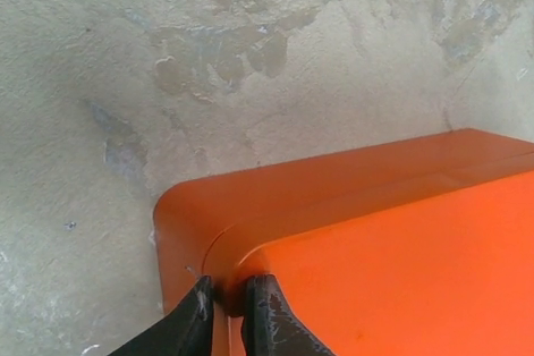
Q: Advance the TCP 5.1 centimetres along its approach direction: would it remain short of the orange box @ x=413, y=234?
A: no
Q: How far do the fingertips need to slide left or right to match up with the orange box? I need it in cm.
A: 5.9 centimetres to the right
